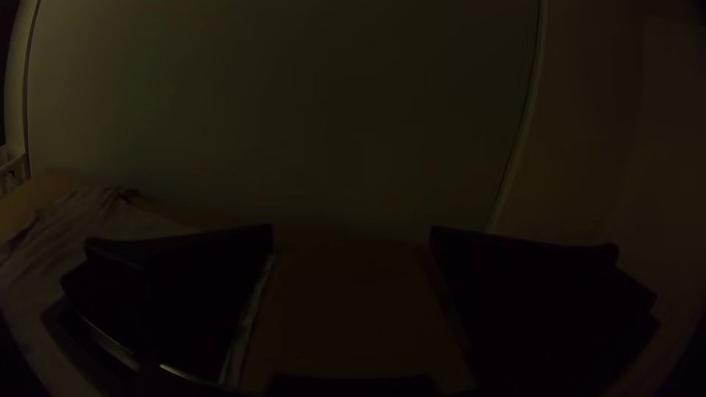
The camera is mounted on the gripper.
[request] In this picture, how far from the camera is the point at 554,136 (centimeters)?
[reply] 52.9 cm from the camera.
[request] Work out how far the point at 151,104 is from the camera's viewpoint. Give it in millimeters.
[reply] Looks like 423 mm.
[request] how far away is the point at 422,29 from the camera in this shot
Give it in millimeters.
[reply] Approximately 450 mm.
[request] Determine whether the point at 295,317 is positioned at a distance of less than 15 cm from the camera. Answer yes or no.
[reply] No
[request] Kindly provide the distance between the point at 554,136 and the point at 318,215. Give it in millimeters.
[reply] That's roughly 663 mm.
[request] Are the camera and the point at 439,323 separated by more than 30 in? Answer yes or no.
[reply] No
